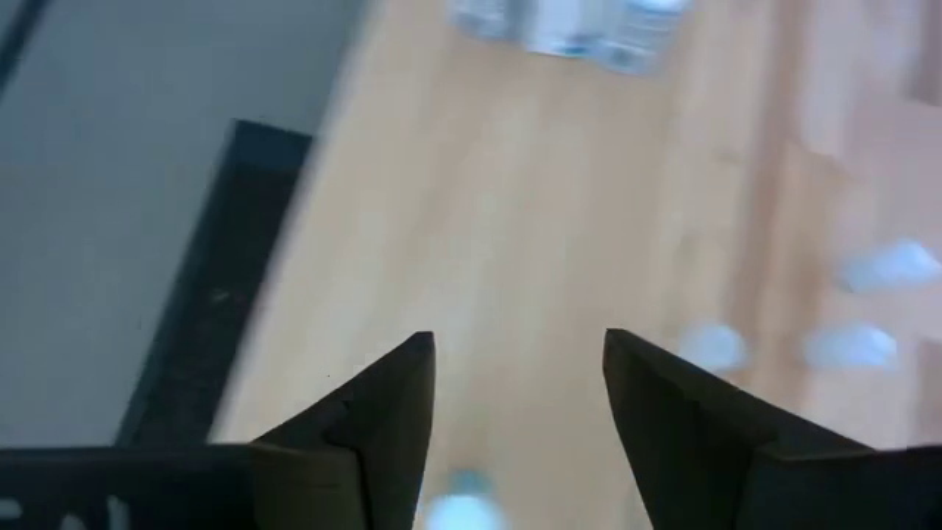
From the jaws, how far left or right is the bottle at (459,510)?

1.6 centimetres to the left

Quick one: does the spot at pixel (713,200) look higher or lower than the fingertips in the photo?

higher

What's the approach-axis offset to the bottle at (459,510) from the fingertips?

4.2 centimetres

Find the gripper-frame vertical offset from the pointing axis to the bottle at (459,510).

9.2 centimetres down

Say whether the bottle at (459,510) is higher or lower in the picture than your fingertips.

lower

